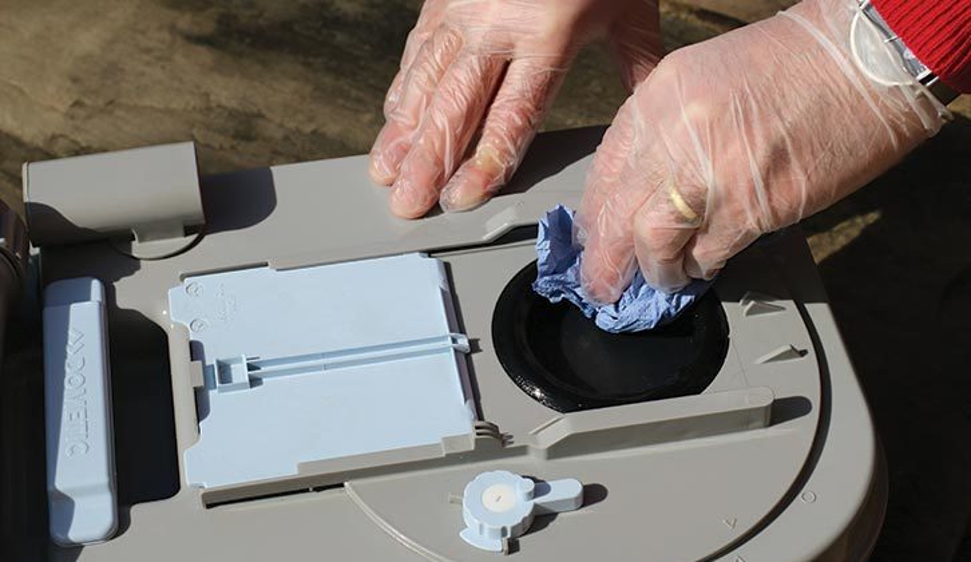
(1) In this picture, how far from the camera is the blue paper wipe?
Solution: 108.2 cm
(2) Find the distance between the black rubber seal and the camera.
Solution: 107.1 cm
(3) At what distance from the camera does pixel 878,60 appear?
Solution: 98.5 cm
(4) Given 200 cm, is pixel 496,392 nearer the camera than that?
Solution: yep
(5) Guess how far pixel 260,365 is from the lens.
Solution: 103.4 cm
(6) please estimate depth for pixel 738,200
Solution: 101.2 cm
